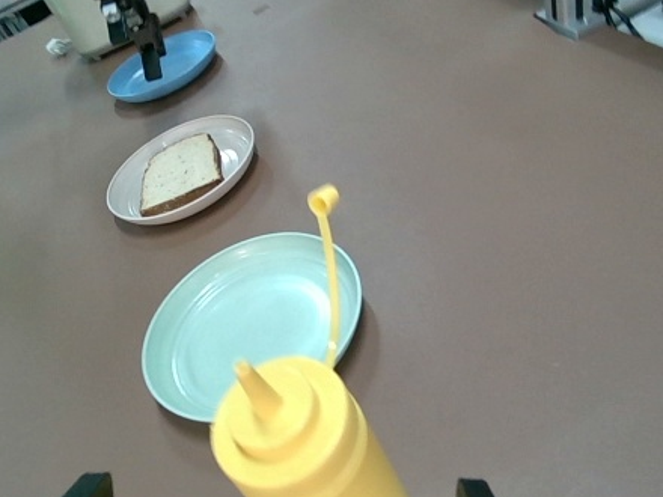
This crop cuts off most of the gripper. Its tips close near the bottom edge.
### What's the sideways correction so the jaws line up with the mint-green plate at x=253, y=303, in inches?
left: 2.1 in

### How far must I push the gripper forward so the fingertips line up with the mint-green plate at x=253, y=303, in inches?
approximately 14.4 in

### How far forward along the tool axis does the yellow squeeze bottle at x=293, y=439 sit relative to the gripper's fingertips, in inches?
approximately 2.4 in

